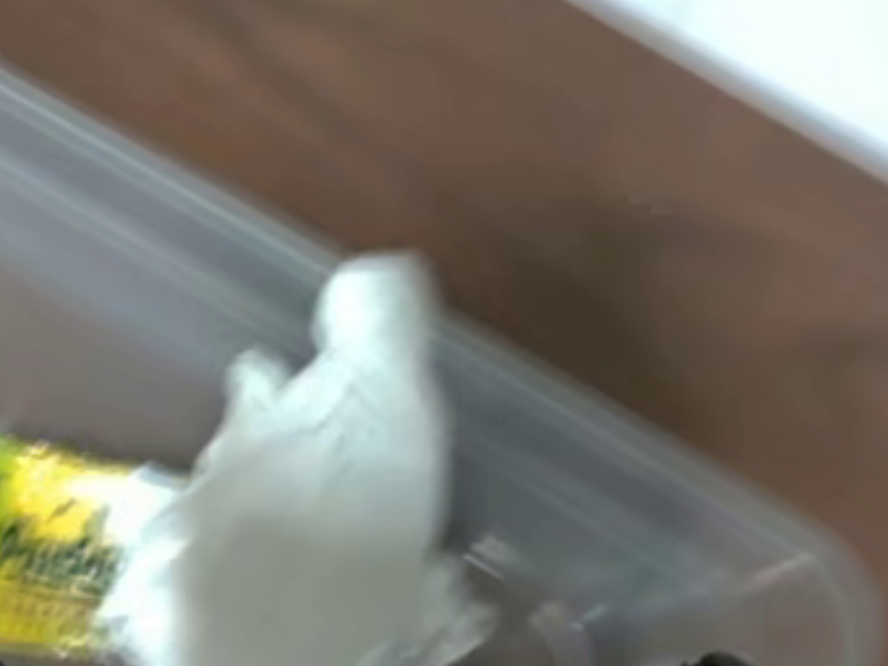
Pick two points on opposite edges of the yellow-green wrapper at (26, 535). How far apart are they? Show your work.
Actual size ~ 6.1 cm
Edges: (0, 646), (49, 445)
Size in the image = sqrt((49 - 0)**2 + (646 - 445)**2) = 207 px
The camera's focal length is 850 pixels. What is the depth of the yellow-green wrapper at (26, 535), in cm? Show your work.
Depth = focal length * actual size / size in the image = 850 * 6.1 / 207 = 25.0 cm
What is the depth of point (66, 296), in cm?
28.5
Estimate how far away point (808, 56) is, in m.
0.33
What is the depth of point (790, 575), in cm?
19.3
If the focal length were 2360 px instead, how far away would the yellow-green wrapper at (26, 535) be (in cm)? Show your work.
Depth = focal length * actual size / size in the image = 2360 * 6.1 / 207 = 69.5 cm
